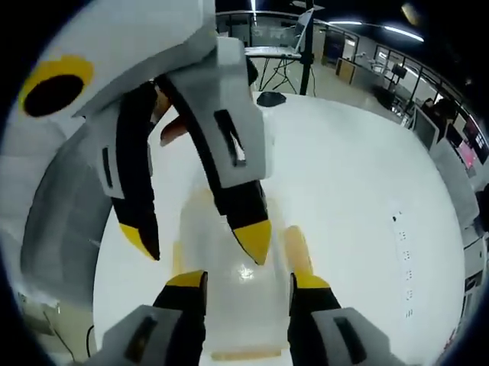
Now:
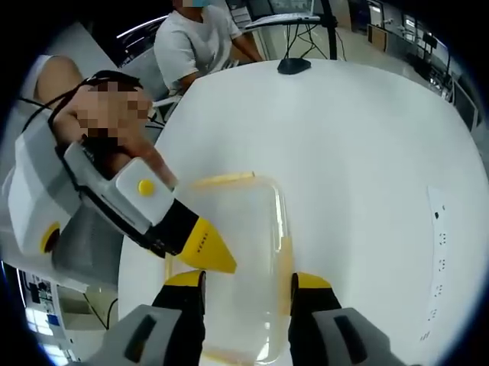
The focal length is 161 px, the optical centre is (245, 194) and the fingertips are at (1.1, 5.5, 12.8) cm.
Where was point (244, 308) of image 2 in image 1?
[240, 314]
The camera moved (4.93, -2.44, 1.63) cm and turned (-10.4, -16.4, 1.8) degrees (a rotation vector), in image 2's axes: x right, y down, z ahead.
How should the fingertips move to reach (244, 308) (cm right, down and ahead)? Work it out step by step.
Match in image 1: (240, 314)
Lens distortion: noticeable, but triangulation still works here
Without the rotation = (240, 314) rotated by (10.4, 16.4, -1.8) degrees = (288, 276)
Disparity in x = 288 − 244 = 44 px
Pixels from centre = 288 − 245 = 43 px
Depth = (focal length × move right − pixels from centre × move ahead) ÷ disparity = (161 × 4.93 − 43 × 1.63) ÷ 44 = (793.73 − 70.09) ÷ 44 = 723.64 ÷ 44 = 16.4 cm
Right of the camera ≈ -0.1 cm
Down from the camera ≈ 14.1 cm
From the fingertips = (right, down, depth) − fingertips = (-0.1, 14.1, 16.4) − (1.1, 5.5, 12.8) = (-1.2, 8.6, 3.6) cm
Would the fingertips close on that exact spot? no
